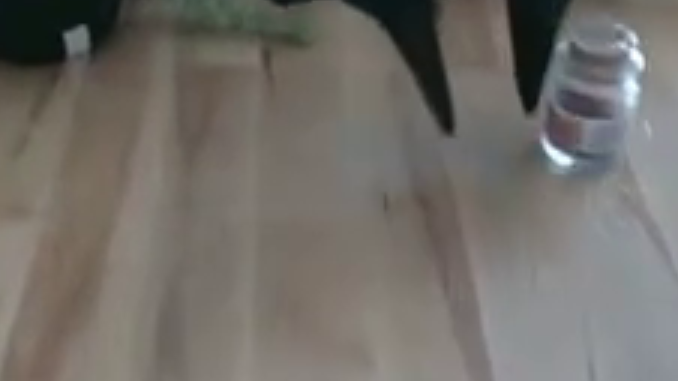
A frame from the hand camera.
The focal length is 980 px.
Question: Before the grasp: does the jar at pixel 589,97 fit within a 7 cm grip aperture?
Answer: yes

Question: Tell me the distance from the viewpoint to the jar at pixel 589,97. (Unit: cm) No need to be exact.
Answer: 44 cm, roughly.

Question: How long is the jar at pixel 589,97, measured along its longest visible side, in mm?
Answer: I'd say 69 mm.

